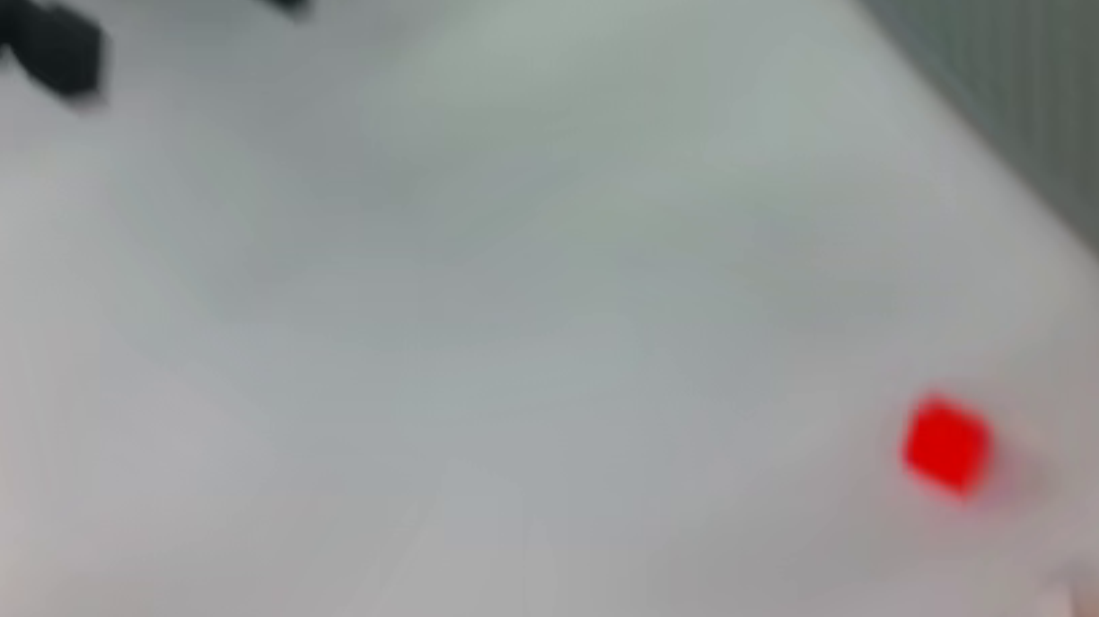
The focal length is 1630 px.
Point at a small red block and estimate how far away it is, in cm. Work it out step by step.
Position in the image: (949, 445)
Edge pixels: (910, 426), (988, 465)
Span in the image = sqrt((988 - 910)^2 + (465 - 426)^2) = 87 px
Actual span: about 2.0 cm
Depth = focal length * actual span / span in the image = 1630 * 2.0 / 87 = 37.5 cm
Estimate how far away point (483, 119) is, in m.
0.506
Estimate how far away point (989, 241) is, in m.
0.427
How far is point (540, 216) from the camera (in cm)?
47.6
